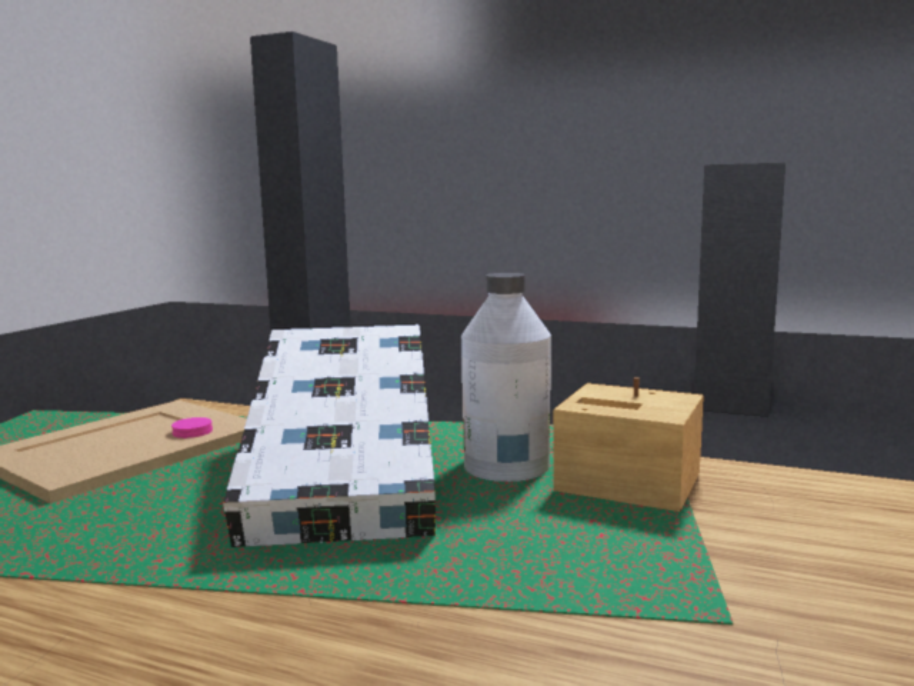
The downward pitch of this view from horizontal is 12°.
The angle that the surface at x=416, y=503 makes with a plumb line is 17°.
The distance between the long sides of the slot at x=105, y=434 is 4.7 cm.
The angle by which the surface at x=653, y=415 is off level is 2°.
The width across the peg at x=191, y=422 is 3.4 cm.
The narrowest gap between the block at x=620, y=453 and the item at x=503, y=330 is 1.7 cm.
